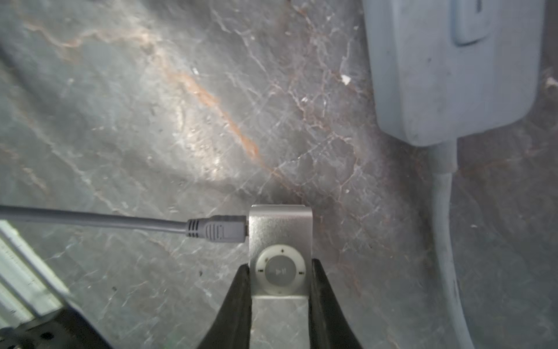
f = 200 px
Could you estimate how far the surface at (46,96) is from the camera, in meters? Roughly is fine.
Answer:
0.10 meters
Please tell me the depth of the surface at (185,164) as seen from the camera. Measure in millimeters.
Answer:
108 millimeters
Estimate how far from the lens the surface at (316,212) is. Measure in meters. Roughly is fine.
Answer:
0.11 meters
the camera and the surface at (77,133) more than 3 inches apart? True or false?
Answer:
true
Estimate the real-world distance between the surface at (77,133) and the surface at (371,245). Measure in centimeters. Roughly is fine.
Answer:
18 centimeters
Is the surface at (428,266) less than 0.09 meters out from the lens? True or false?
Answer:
false
